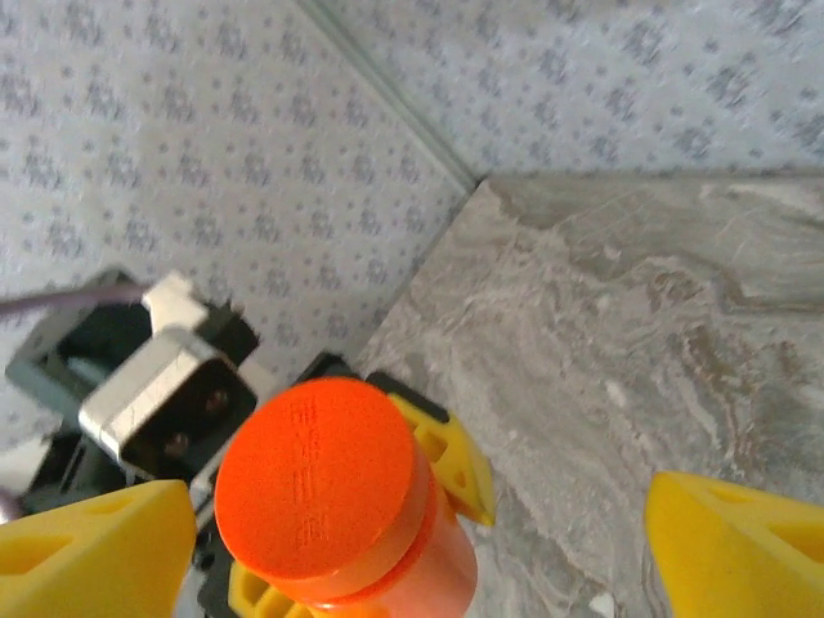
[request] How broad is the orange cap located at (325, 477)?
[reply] 44 mm
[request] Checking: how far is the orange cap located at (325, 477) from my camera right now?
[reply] 108 mm
